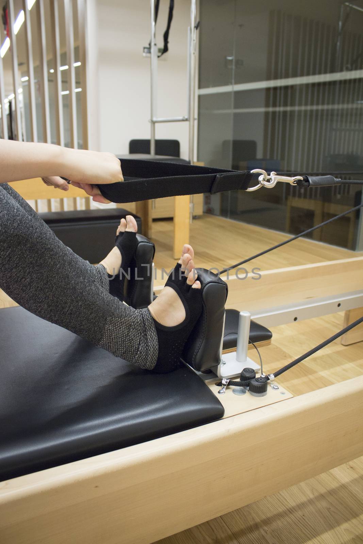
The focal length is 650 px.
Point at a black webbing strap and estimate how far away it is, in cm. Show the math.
Pixel: (171, 181)
Edges: (98, 186), (251, 177)
Span in pixels = √((251 − 98)² + (186 − 177)²) = 153 px
Real span ≈ 26.0 cm
Distance from the camera = focal length × real span / span in pixels = 650 × 26.0 / 153 = 110.5 cm
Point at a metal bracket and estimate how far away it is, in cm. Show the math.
Pixel: (240, 354)
Edges: (229, 377), (248, 311)
Span in pixels = √((248 − 229)² + (377 − 311)²) = 69 px
Real span ≈ 13.3 cm
Distance from the camera = focal length × real span / span in pixels = 650 × 13.3 / 69 = 125.3 cm
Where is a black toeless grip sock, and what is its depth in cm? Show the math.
Pixel: (180, 330)
Edges: (164, 373), (180, 264)
Span in pixels = √((180 − 164)² + (373 − 264)²) = 110 px
Real span ≈ 19.6 cm
Distance from the camera = focal length × real span / span in pixels = 650 × 19.6 / 110 = 115.8 cm
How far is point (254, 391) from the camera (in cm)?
114.7
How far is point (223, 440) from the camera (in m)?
1.001
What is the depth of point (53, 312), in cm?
107.5
